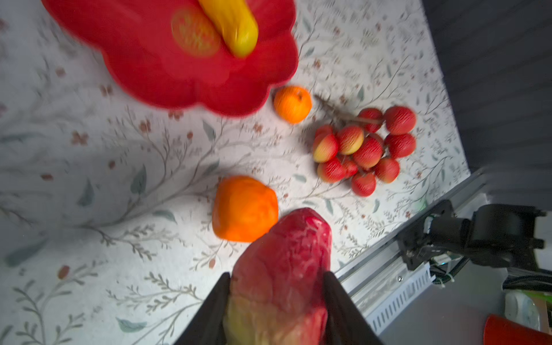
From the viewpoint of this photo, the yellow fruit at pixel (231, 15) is 23.4 cm away.
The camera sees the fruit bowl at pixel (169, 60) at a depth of 23.5 cm.
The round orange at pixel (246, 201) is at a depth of 19.0 cm.
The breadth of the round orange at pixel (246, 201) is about 6.7 cm.
